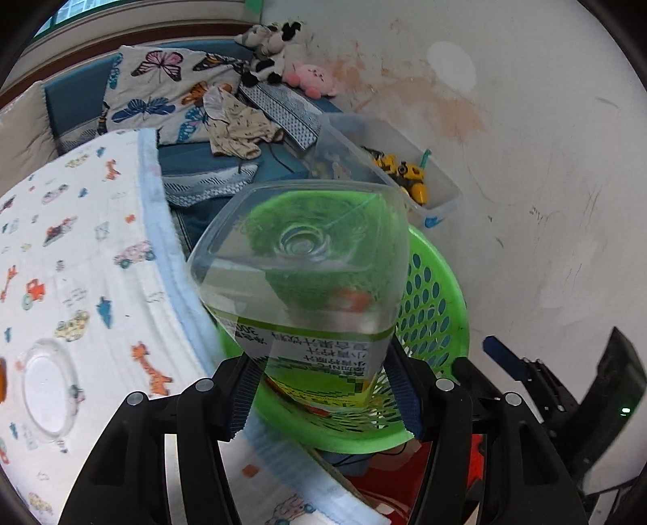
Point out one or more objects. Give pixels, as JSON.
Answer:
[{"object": "clear bottle", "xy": [299, 275]}]

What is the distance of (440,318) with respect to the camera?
0.288 metres

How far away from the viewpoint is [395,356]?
0.314 feet

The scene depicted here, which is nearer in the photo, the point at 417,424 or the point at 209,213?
the point at 417,424

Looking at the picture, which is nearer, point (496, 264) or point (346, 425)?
point (346, 425)

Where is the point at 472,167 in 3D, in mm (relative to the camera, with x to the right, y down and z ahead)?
(471, -337, 627)

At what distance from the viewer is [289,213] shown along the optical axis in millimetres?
74

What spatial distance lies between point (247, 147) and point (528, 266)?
1.034 meters

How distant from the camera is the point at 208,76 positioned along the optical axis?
0.677 meters

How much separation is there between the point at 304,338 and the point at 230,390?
0.037 meters

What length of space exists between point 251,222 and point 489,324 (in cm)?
98.7

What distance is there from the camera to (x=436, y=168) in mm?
705

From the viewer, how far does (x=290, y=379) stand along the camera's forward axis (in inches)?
3.79

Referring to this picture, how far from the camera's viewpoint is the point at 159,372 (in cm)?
16.5

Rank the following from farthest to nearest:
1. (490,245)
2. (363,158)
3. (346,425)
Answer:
(490,245), (363,158), (346,425)

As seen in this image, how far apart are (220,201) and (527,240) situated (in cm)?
93.2

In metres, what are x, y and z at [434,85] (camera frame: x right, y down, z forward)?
(0.362, -0.615, 0.571)

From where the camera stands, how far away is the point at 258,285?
61 mm
